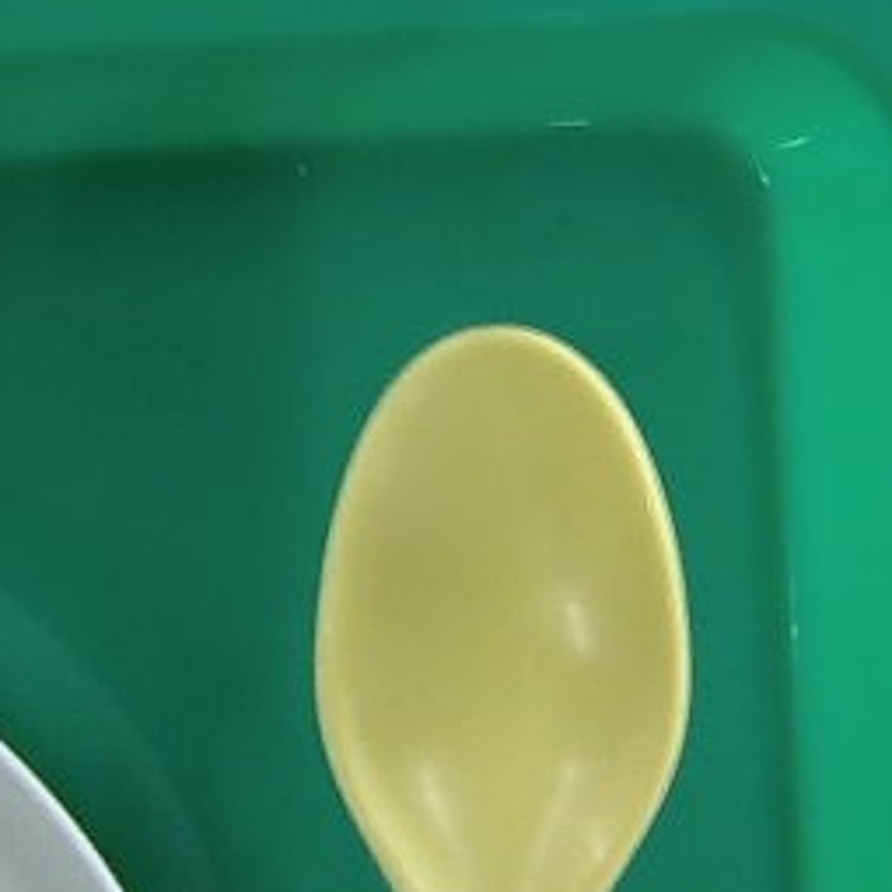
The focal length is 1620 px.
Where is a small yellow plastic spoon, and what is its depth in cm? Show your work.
Position in the image: (498, 613)
Endpoints: (320, 715), (683, 715)
Apparent size = 683 − 320 = 363 px
Real size ≈ 3.4 cm
Distance from the camera = focal length × real size ÷ apparent size = 1620 × 3.4 ÷ 363 = 15.2 cm
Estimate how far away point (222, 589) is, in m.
0.215
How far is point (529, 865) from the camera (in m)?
0.145
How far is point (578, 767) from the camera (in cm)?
14.8
